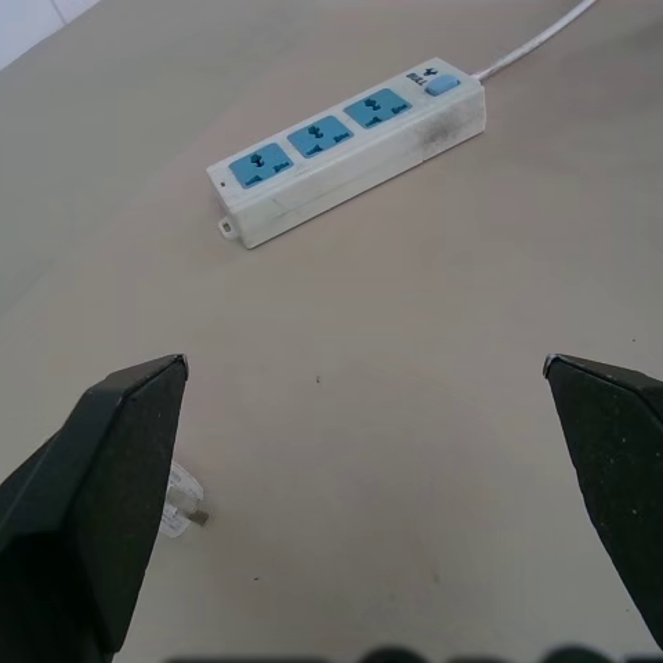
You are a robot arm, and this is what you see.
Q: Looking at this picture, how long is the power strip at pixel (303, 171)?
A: Roughly 0.171 m.
